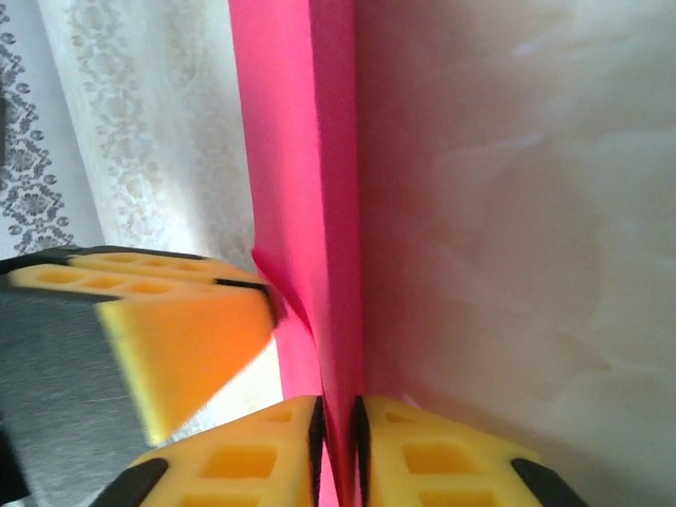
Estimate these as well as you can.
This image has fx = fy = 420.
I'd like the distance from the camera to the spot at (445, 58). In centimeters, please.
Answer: 6.9 centimeters
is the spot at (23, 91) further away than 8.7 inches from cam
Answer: Yes
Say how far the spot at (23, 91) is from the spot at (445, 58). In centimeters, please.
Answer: 66.0 centimeters
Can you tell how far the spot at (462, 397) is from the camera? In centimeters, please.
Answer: 8.7 centimeters
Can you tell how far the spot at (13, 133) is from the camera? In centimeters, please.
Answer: 53.8 centimeters
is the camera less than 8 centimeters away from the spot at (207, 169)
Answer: No
